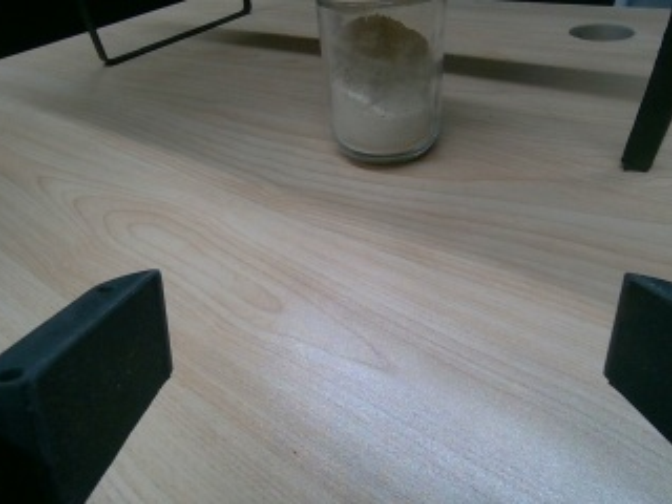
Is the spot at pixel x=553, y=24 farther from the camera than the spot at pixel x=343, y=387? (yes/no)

Yes

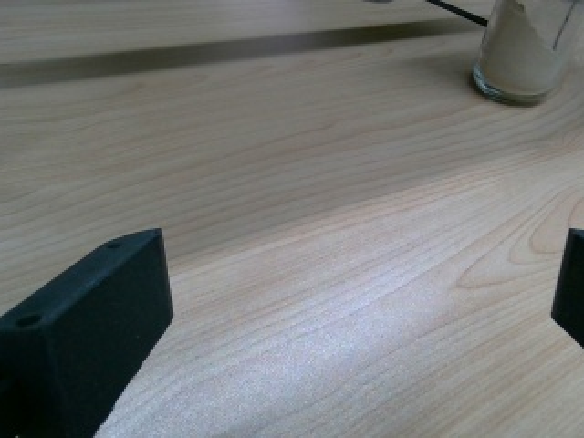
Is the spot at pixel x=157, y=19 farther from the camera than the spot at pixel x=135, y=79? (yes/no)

Yes

